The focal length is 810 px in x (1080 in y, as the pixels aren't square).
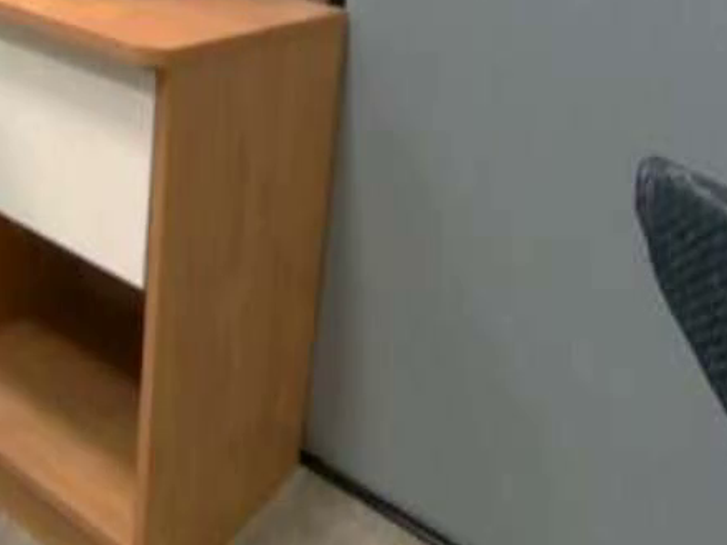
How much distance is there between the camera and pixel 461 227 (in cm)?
84.2

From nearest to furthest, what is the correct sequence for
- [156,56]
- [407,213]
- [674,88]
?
1. [156,56]
2. [674,88]
3. [407,213]

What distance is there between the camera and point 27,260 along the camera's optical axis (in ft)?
3.320

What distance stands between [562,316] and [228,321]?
1.042 feet

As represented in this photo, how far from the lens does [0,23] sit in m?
0.669

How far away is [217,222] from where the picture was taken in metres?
0.707

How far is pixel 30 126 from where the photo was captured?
2.214ft

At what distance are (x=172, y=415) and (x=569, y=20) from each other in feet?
1.460

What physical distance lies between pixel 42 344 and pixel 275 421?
311 mm

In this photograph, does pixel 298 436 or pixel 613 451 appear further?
pixel 298 436

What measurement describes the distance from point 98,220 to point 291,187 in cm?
22.1

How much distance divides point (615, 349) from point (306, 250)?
0.312 metres

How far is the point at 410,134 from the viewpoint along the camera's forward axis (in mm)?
849

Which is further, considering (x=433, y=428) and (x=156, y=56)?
(x=433, y=428)

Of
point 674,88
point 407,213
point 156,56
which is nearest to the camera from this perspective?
point 156,56

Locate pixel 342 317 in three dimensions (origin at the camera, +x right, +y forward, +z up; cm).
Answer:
(-2.8, 93.4, -4.0)

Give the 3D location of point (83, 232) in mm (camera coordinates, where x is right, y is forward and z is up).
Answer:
(-242, 670, 24)

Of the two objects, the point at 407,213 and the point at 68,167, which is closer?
the point at 68,167

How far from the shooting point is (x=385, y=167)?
0.869 metres

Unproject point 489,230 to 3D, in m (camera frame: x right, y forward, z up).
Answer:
(0.120, 0.828, 0.031)

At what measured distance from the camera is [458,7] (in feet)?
2.619

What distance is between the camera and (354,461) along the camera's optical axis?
965 mm

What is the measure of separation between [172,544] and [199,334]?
0.164 meters
